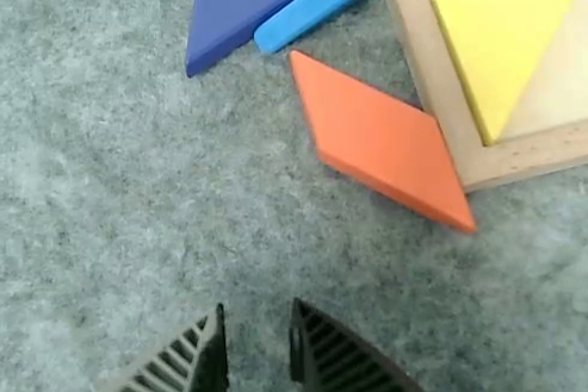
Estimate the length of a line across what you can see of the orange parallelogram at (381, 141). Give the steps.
Actual span: about 2.7 cm
Edge pixels: (362, 182), (402, 101)
Span in pixels = sqrt((402 - 362)^2 + (182 - 101)^2) = 90 px
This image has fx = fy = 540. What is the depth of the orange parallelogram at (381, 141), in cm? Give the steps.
Depth = focal length * actual span / span in pixels = 540 * 2.7 / 90 = 16.2 cm
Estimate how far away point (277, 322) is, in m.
0.151
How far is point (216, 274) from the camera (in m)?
0.156
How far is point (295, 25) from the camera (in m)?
0.167
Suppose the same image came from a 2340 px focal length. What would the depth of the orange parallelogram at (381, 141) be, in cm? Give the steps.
Depth = focal length * actual span / span in pixels = 2340 * 2.7 / 90 = 70.2 cm
